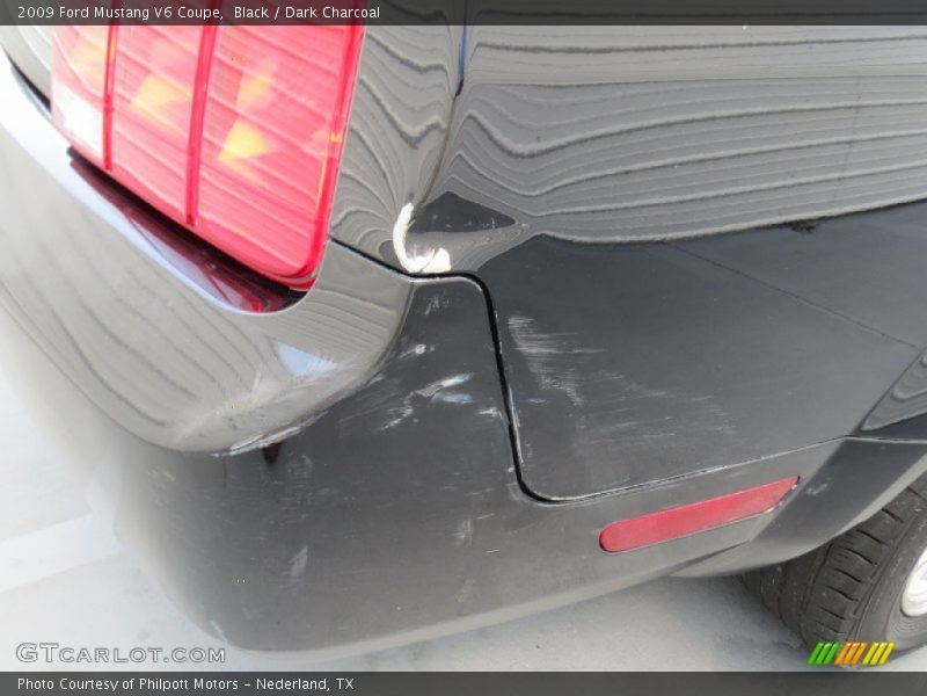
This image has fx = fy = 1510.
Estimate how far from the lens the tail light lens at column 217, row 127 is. ~4.6 ft
